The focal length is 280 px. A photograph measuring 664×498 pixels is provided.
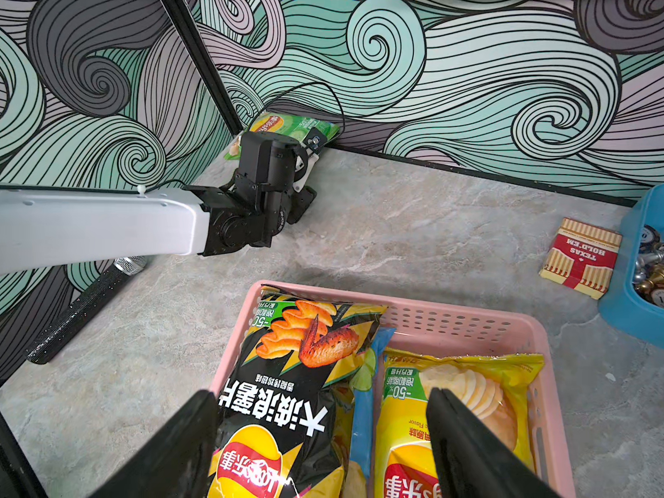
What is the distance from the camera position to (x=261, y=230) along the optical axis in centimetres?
36.3

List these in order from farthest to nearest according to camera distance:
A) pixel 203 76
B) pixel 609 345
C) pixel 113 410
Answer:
pixel 203 76 > pixel 113 410 > pixel 609 345

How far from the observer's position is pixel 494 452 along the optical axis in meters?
0.069

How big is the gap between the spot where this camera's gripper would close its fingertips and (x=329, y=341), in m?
0.190

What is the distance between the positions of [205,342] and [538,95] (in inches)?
24.01

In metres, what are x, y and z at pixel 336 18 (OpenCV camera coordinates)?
(0.007, -0.364, 0.469)

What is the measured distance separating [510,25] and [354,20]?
0.228 m

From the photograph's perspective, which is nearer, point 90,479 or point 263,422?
point 263,422

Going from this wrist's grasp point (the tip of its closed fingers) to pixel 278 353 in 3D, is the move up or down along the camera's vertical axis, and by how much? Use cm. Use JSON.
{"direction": "down", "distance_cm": 4.9}

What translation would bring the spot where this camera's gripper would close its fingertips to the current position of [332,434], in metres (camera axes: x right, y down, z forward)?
(0.004, 0.096, 0.142)

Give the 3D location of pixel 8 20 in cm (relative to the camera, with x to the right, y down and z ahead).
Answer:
(-49.6, -32.5, 39.8)

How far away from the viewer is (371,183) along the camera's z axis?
551 millimetres

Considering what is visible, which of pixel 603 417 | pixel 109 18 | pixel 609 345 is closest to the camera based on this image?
pixel 603 417

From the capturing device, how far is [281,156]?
353 millimetres

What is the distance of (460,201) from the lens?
1.601 ft

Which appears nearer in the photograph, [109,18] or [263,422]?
[263,422]

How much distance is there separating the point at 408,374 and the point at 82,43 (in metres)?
0.732

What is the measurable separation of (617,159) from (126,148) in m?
0.889

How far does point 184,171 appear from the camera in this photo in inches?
28.40

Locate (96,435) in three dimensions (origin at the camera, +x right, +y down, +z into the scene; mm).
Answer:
(-350, 257, 398)

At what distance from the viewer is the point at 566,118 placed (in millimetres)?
426

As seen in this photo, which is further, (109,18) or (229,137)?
(229,137)

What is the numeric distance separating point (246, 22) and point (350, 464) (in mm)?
709

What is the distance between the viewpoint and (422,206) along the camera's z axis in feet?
1.631

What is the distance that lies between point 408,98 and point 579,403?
474 millimetres

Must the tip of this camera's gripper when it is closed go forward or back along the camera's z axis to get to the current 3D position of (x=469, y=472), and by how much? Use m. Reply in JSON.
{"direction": "back", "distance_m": 0.020}

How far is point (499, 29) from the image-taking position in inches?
15.22
